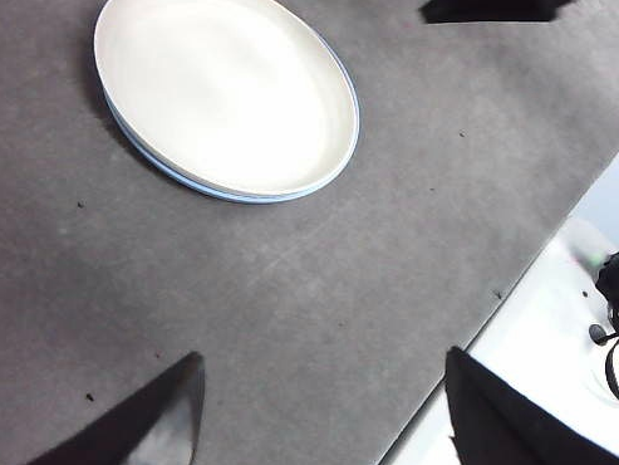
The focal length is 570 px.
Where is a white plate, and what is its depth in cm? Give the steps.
Pixel: (224, 84)
Endpoints: (105, 5), (342, 168)
Size in pixels = √((342 − 105)² + (168 − 5)²) = 288 px
Actual size ≈ 20.9 cm
Depth = focal length × actual size / size in pixels = 570 × 20.9 / 288 = 41.4 cm
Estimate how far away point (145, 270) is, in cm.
37.0
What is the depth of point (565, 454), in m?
0.080
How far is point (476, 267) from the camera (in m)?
0.486
